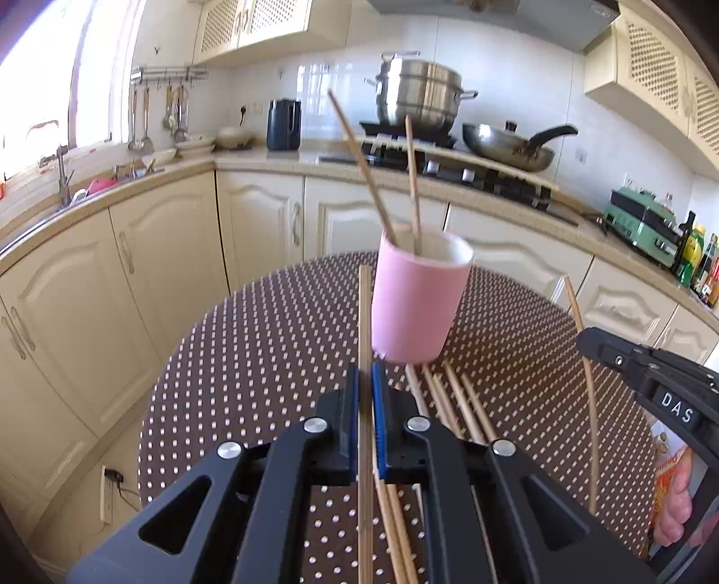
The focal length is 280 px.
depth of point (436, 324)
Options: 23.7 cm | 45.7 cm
23.7 cm

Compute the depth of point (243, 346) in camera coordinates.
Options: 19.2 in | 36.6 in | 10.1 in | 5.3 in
10.1 in

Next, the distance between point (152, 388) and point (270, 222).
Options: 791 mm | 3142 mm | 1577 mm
791 mm

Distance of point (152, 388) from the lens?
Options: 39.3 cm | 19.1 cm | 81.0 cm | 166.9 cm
81.0 cm

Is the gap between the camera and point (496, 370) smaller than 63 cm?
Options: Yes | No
Yes

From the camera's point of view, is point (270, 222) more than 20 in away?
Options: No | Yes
Yes

